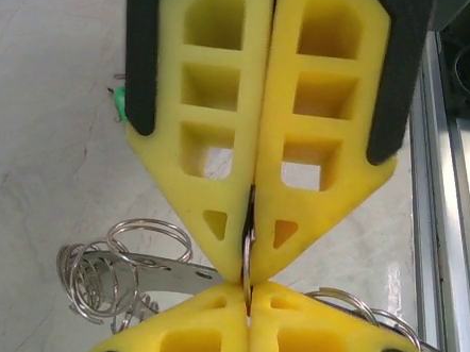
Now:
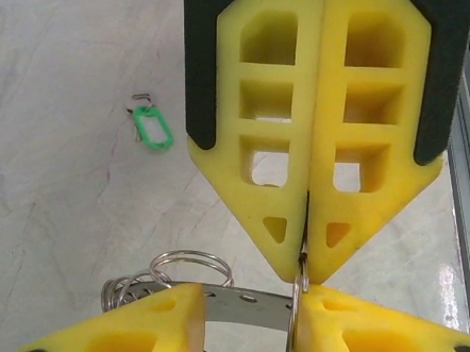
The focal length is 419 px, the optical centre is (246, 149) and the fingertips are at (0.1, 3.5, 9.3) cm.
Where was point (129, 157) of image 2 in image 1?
[107, 136]
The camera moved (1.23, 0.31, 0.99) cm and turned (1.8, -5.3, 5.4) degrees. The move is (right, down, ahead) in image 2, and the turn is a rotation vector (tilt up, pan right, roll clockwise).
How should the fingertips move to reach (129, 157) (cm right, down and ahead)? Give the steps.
Match in image 1: (107, 136)
Lens distortion: small
Corrected for the turn = (107, 136) rotated by (-1.8, 5.3, -5.4) degrees = (149, 160)
Shift in x = 149 − 129 = 20 px
Pixels from centre = 149 − 246 = -97 px
Depth = (focal length × move right − pixels from centre × move ahead) / shift = (419 × 1.23 − (-97) × 0.99) / 20 = (515.37 − (-96.03)) / 20 = 611.4 / 20 = 30.6 cm
Right of the camera = (x − centre x) × depth / focal length = (129 − 246) × 30.6 / 419 = -8.5 cm
Down from the camera = (y − centre y) × depth / focal length = (157 − 149) × 30.6 / 419 = 0.6 cm
From the fingertips = (right, down, depth) − fingertips = (-8.5, 0.6, 30.6) − (0.1, 3.5, 9.3) = (-8.6, -2.9, 21.3) cm
Is that point where the fingertips would close? no
